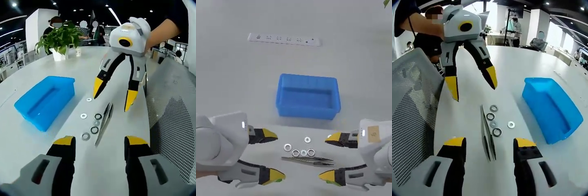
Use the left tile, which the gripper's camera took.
Query: the depth at point (100, 84)? Report lengths in mm.
Result: approx. 193mm
Query: Guess how far point (138, 133) is from the lens. Report lengths in mm.
Result: approx. 161mm
Query: Is it point (120, 151) or point (93, 55) that's closer to the camera?
Result: point (120, 151)
Query: From the camera's point of view, is point (91, 104) or point (81, 83) farther away?
Result: point (81, 83)
Query: Give me the range from the camera to point (63, 135). Report lengths in mm.
Result: approx. 161mm
Query: How far does point (91, 104) sit from point (120, 151)? Report lengths in mm.
Result: approx. 143mm
